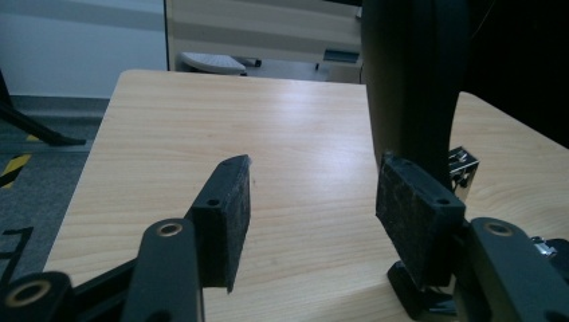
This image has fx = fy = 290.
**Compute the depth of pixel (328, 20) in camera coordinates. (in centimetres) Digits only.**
151.0

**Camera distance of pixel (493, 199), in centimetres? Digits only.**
37.9

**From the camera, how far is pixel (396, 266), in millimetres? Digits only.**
245

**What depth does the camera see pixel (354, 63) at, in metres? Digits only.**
1.694

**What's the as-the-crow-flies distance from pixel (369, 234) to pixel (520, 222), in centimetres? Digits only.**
20.8

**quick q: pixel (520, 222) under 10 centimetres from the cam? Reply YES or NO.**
NO

